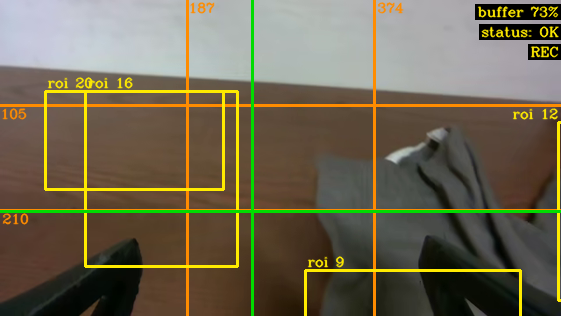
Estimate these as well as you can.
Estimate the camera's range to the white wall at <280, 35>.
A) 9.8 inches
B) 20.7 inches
B
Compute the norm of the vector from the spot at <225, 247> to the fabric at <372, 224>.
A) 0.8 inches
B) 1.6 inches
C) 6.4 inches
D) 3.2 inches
C
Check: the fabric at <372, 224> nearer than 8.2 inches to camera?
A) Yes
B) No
B
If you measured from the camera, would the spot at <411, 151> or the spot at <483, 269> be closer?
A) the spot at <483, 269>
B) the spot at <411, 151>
A
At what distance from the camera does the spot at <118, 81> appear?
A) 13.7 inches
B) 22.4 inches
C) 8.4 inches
B
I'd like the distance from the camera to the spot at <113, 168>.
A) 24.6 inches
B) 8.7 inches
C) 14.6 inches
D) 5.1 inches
C
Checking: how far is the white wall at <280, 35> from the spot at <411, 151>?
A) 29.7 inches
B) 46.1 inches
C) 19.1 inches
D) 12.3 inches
D
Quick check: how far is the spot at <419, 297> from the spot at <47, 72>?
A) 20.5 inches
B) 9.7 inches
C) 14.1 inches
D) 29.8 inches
D
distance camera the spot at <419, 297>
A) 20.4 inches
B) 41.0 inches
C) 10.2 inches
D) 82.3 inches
C
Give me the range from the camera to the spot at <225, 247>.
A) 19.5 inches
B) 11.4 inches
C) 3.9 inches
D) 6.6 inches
B
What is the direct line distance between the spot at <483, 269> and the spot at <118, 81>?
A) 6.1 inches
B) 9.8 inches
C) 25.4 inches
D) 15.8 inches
C
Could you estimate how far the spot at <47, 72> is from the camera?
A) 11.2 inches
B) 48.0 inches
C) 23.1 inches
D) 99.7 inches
C
